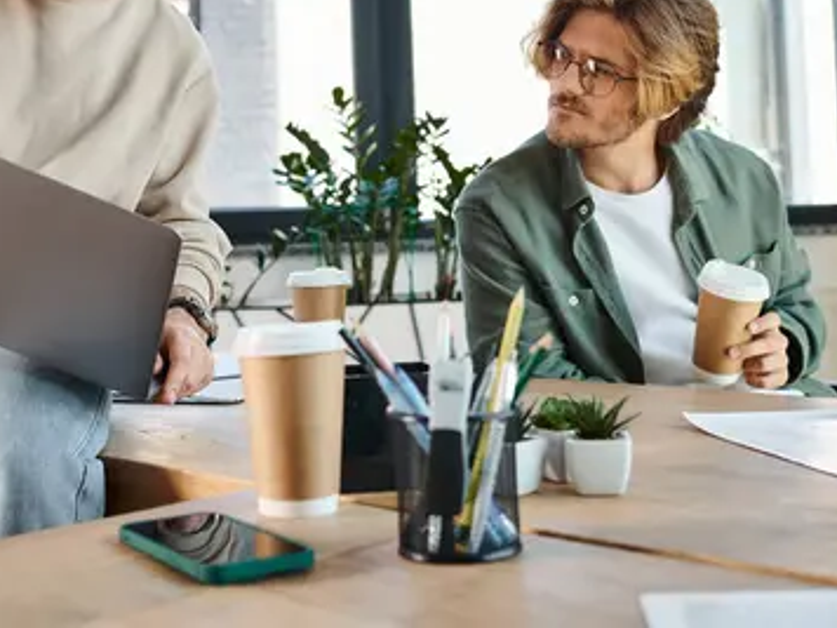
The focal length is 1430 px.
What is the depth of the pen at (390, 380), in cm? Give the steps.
Opposite edges: (343, 325), (428, 450)
Actual span parallel to the image plane ≈ 9.6 cm
Span in the image = √((428 - 343)² + (450 - 325)²) = 151 px
Depth = focal length × actual span / span in the image = 1430 × 9.6 / 151 = 90.9 cm
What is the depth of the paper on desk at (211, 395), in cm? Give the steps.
Opposite edges: (113, 394), (244, 393)
Actual span parallel to the image plane ≈ 15.8 cm
Span in the image = √((244 - 113)² + (394 - 393)²) = 131 px
Depth = focal length × actual span / span in the image = 1430 × 15.8 / 131 = 172.5 cm
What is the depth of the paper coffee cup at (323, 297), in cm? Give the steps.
Opposite edges: (287, 285), (351, 285)
Actual span parallel to the image plane ≈ 7.9 cm
Span in the image = 351 - 287 = 64 px
Depth = focal length × actual span / span in the image = 1430 × 7.9 / 64 = 176.5 cm
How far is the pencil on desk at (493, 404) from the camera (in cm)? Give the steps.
Opposite edges: (515, 293), (472, 526)
Actual span parallel to the image plane ≈ 14.5 cm
Span in the image = √((515 - 472)² + (526 - 293)²) = 237 px
Depth = focal length × actual span / span in the image = 1430 × 14.5 / 237 = 87.5 cm
